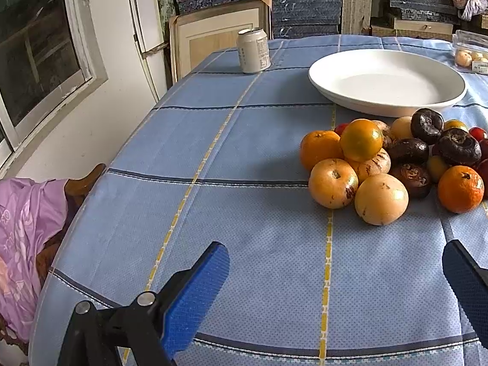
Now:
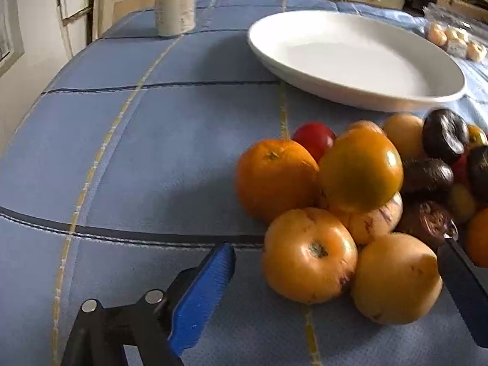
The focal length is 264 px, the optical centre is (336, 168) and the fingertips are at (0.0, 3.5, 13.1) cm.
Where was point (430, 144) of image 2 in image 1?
[415, 131]
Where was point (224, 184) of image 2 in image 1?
[295, 160]
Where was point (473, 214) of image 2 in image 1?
[442, 172]
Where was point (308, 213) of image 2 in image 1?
[334, 160]
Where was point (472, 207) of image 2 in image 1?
[442, 168]
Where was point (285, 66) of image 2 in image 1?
[332, 92]
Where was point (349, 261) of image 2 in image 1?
[352, 182]
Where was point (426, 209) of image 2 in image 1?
[407, 167]
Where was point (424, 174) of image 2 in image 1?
[405, 146]
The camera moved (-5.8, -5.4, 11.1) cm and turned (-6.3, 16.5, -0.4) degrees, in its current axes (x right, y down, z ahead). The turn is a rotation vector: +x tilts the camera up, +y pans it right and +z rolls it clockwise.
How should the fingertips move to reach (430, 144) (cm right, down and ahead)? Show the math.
Same point in image 1: (415, 131)
Lens distortion: small
Corrected for the turn = (415, 131) rotated by (6.3, -16.5, 0.4) degrees = (338, 103)
Parallax in x = 338 − 430 = -92 px
Pixels from centre = 338 − 336 = 2 px
Depth = (focal length × move right − pixels from centre × move ahead) ÷ parallax = (264 × (-5.8) − 2 × 11.1) ÷ (-92) = (-1531.2 − 22.2) ÷ (-92) = -1553.4 ÷ (-92) = 16.9 cm
Right of the camera ≈ 6.3 cm
Down from the camera ≈ -1.6 cm
Offset = (right, down, depth) − fingertips = (6.3, -1.6, 16.9) − (0.0, 3.5, 13.1) = (6.3, -5.1, 3.8) cm
Between the fingers? no
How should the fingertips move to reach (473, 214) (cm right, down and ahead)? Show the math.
Same point in image 1: (442, 172)
Lens distortion: significant, but it mostly cancels in the depth
Corrected for the turn = (442, 172) rotated by (6.3, -16.5, 0.4) degrees = (361, 144)
Parallax in x = 361 − 473 = -112 px
Pixels from centre = 361 − 336 = 25 px
Depth = (focal length × move right − pixels from centre × move ahead) ÷ parallax = (264 × (-5.8) − 25 × 11.1) ÷ (-112) = (-1531.2 − 277.5) ÷ (-112) = -1808.7 ÷ (-112) = 16.1 cm
Right of the camera ≈ 9.3 cm
Down from the camera ≈ 3.2 cm
Offset = (right, down, depth) − fingertips = (9.3, 3.2, 16.1) − (0.0, 3.5, 13.1) = (9.3, -0.3, 3.0) cm
Between the fingers? no
